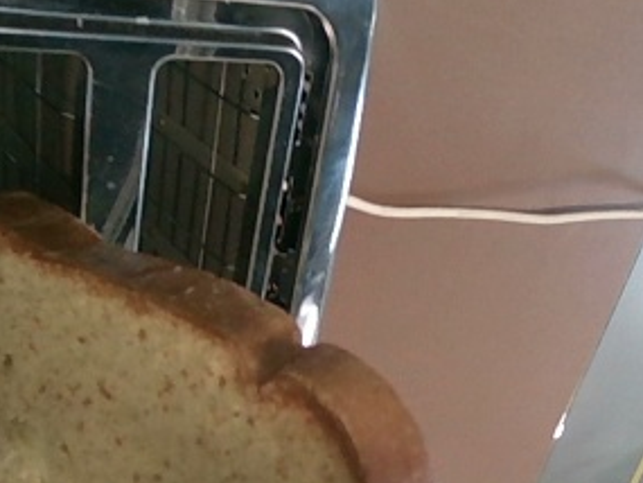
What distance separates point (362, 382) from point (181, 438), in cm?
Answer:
4.3
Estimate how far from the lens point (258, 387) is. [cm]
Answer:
16.0
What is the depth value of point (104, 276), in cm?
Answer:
18.6
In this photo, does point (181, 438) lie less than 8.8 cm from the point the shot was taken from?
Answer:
No
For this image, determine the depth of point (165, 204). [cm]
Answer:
29.8
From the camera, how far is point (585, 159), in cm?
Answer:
65.1
